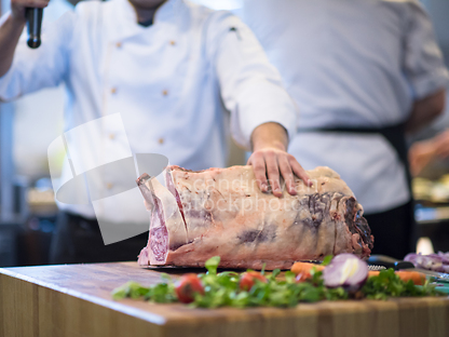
**Question:** how wide the red onion slice at 345,272 is? Tell me briefly.
**Answer:** Close to 8 cm.

**Question:** Estimate depth: the large raw meat at 249,220. Answer in a sentence.
**Answer:** I'd estimate 182 cm.

**Question:** Tell me how far it is between the red onion slice at 345,272 and the large raw meat at 249,220. Tell me briefly.
**Answer:** 38 cm or so.

